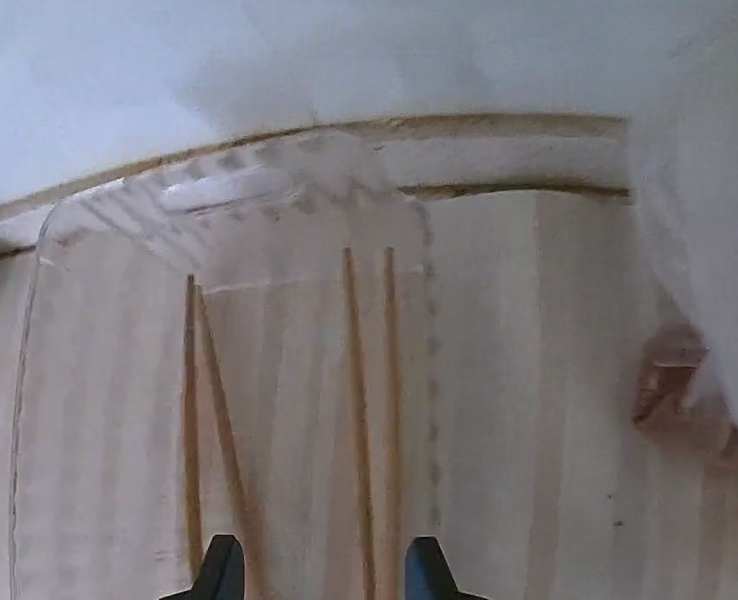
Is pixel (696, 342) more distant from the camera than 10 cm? Yes.
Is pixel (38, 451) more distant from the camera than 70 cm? No.
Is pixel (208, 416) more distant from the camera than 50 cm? No.
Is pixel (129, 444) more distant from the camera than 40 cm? No.
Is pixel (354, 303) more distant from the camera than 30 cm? No.
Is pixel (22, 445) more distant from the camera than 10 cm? Yes.
